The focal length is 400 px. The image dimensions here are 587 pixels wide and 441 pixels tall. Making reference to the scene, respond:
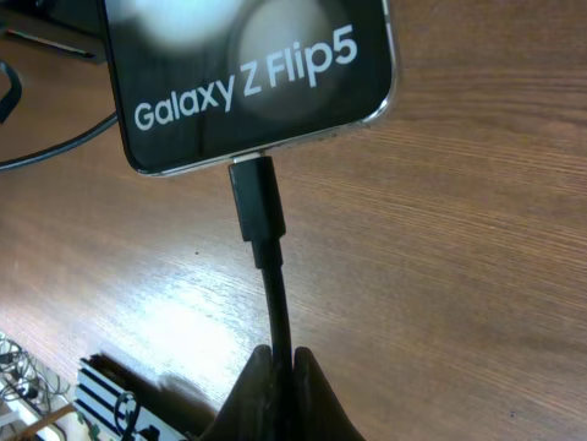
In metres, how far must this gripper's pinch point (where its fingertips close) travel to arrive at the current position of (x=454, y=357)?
0.228

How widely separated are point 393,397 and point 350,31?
0.956 ft

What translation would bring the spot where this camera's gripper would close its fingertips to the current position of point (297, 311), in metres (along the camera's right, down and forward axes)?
(0.005, 0.044, 0.249)

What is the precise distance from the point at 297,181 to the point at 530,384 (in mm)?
224

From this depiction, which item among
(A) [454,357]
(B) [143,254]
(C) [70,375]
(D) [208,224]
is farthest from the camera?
(C) [70,375]

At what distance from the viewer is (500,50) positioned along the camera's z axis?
0.271 m

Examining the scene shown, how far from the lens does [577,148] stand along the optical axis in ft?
0.815

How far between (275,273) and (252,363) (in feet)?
0.070

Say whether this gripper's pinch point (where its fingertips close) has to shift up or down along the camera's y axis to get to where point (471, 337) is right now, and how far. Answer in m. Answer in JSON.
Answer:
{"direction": "down", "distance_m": 0.047}

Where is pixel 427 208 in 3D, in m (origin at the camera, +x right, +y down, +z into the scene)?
(0.098, -0.009, 0.293)

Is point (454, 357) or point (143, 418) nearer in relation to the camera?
point (454, 357)

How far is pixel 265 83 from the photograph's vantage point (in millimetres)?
83

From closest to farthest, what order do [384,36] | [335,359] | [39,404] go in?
[384,36]
[335,359]
[39,404]

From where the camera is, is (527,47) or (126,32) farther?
(527,47)

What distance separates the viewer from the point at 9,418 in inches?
101.57

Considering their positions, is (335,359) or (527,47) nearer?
(527,47)

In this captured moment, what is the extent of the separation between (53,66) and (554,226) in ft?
2.029

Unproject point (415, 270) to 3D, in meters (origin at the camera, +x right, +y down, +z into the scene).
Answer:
(0.090, 0.037, 0.296)

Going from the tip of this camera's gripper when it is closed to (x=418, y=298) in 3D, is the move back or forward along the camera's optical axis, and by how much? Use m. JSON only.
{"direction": "forward", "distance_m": 0.200}

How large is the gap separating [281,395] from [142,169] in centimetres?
6.3

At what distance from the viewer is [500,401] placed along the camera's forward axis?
0.876 ft

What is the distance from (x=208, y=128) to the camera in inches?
3.52

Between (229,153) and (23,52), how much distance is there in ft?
2.209

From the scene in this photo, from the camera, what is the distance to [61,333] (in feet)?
1.703

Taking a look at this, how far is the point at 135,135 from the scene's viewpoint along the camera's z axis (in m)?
0.098

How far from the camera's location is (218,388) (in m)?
0.386

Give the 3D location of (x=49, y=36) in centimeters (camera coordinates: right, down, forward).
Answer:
(-8.9, -6.7, 14.2)
